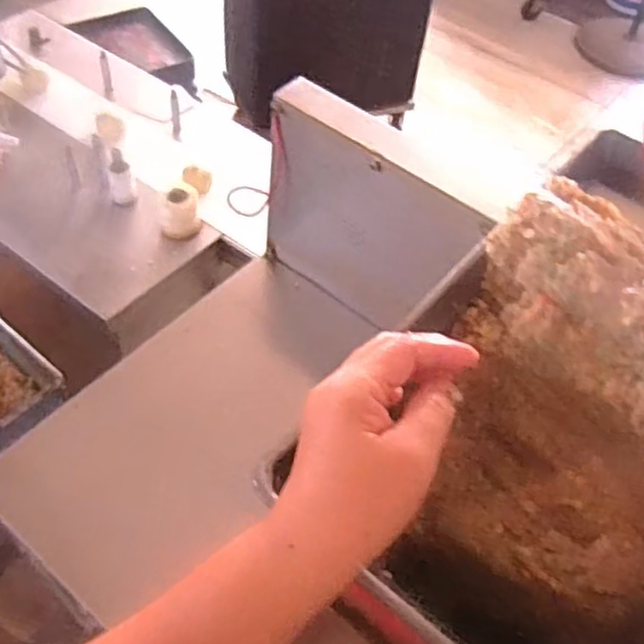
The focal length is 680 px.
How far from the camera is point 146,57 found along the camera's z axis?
8.895 ft

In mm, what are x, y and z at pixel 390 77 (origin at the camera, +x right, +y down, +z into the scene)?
(247, -885, 2450)

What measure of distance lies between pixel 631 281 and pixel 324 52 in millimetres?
2099

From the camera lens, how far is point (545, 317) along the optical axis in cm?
44.9

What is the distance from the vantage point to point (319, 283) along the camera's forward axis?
0.85 meters

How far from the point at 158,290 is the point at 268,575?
971 millimetres

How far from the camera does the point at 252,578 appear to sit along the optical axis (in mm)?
302

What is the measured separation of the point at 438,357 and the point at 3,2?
1.26m

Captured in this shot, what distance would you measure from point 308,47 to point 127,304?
1455mm

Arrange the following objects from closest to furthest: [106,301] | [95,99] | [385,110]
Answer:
[106,301] → [95,99] → [385,110]

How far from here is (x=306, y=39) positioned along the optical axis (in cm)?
226.6

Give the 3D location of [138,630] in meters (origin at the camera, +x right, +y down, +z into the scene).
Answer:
(-0.082, 0.138, 0.303)

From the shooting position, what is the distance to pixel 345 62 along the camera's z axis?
234.9 cm

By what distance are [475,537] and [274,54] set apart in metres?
2.10

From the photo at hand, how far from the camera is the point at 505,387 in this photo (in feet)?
1.63

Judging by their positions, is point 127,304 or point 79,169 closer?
point 127,304

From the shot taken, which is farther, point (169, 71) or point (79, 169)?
point (169, 71)

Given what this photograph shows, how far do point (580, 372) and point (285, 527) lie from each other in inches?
9.56

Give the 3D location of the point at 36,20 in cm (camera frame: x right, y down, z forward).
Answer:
(-68.9, -72.7, 163.3)

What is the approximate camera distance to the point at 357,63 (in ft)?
7.79

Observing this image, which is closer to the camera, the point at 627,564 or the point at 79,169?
the point at 627,564

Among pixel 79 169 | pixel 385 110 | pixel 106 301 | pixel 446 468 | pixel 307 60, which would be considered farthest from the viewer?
pixel 385 110

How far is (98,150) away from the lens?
1.31 m
